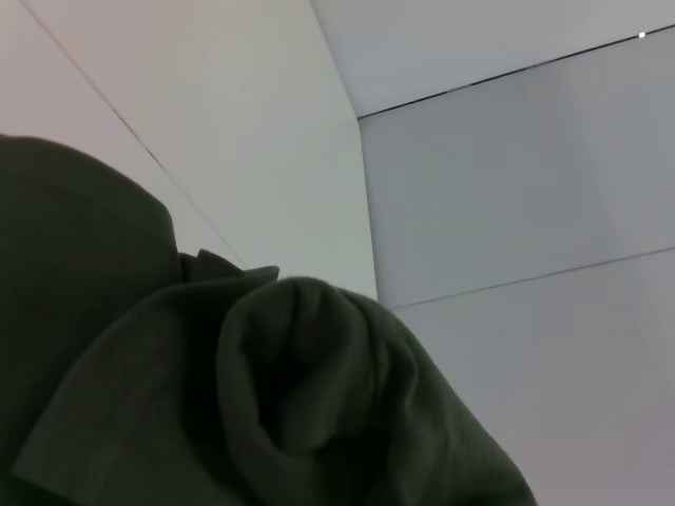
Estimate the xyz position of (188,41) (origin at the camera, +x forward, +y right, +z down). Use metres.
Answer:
(0.461, -0.101, -0.154)

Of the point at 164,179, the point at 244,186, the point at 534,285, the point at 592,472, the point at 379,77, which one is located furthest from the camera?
the point at 379,77

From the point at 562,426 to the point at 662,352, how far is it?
0.146 metres

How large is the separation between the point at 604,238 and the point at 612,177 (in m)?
0.096

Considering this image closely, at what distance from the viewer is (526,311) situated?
33.20 inches

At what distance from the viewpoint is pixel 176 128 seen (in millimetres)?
406

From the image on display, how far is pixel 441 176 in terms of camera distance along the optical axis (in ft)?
3.249

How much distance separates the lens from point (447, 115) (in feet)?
3.402

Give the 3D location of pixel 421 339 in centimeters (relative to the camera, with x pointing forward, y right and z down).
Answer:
(87.4, 12.4, 11.3)

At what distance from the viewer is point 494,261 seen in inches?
35.15

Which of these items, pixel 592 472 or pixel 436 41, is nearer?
pixel 592 472

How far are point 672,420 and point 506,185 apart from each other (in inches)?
15.07

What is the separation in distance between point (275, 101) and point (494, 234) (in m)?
0.411

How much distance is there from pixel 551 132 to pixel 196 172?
0.691 metres

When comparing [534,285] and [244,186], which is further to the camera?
[534,285]

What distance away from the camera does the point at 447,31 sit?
96.5 centimetres

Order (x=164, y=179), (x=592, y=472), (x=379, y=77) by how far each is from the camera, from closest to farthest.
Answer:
(x=164, y=179)
(x=592, y=472)
(x=379, y=77)

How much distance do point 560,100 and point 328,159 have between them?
1.302 feet

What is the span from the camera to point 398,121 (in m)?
1.068

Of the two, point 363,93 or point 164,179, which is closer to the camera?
point 164,179

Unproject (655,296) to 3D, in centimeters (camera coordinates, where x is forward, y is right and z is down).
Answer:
(79.6, 39.9, 4.9)

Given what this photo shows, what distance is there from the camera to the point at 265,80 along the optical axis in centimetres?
62.6

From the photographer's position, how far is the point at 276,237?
1.794 ft
